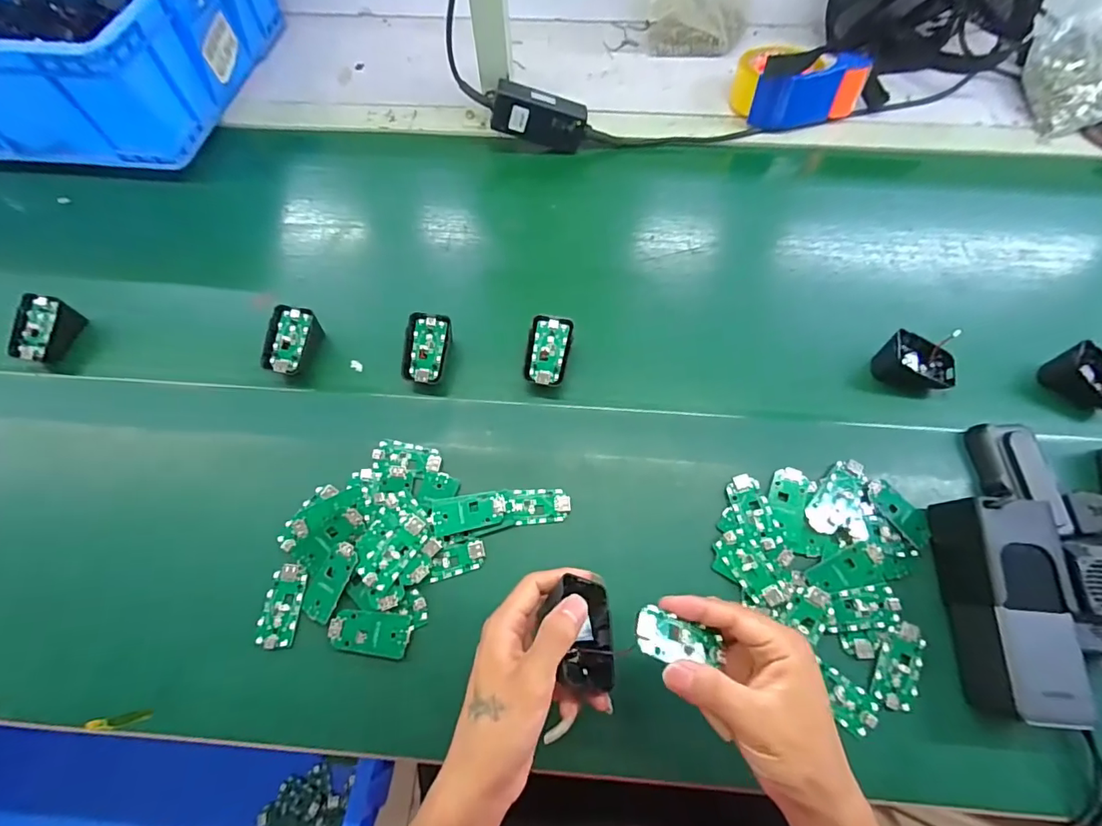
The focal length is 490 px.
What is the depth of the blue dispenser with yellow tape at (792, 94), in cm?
63.2
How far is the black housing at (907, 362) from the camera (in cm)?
48.1
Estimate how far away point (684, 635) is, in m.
0.297
